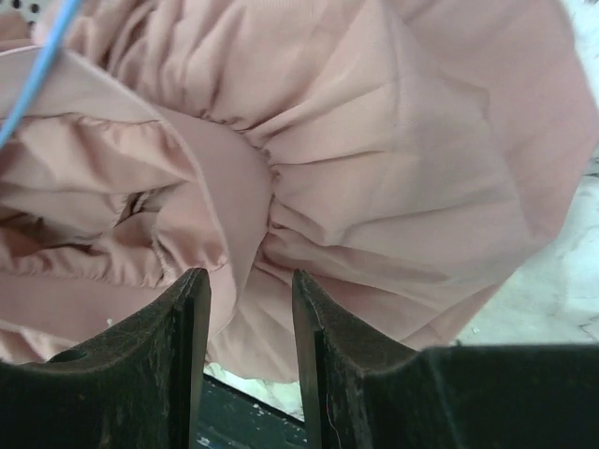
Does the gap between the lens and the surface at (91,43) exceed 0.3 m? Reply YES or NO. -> NO
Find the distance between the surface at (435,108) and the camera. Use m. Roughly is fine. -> roughly 0.14 m
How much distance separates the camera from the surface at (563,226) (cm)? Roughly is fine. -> roughly 19 cm
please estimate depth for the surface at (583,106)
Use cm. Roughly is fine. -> roughly 18 cm
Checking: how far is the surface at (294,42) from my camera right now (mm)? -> roughly 150 mm
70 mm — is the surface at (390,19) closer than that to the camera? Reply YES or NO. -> NO
